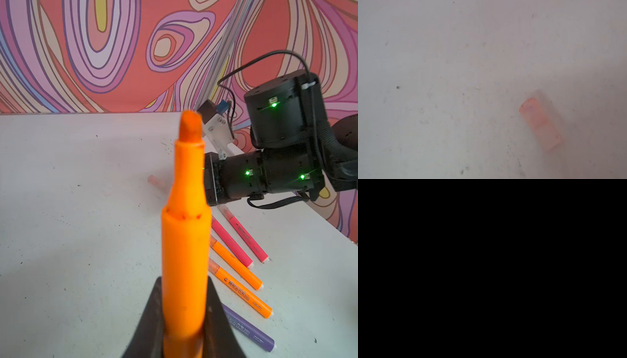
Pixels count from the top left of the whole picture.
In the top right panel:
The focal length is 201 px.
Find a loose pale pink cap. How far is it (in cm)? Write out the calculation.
Pixel: (540, 123)
Opposite edges: (526, 100), (556, 147)
Span in pixels = sqrt((556 - 526)^2 + (147 - 100)^2) = 56 px
Actual span ≈ 4.0 cm
Depth = focal length * actual span / span in pixels = 201 * 4.0 / 56 = 14.4 cm
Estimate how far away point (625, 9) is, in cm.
15.2
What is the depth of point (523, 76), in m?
0.165
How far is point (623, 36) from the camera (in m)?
0.148
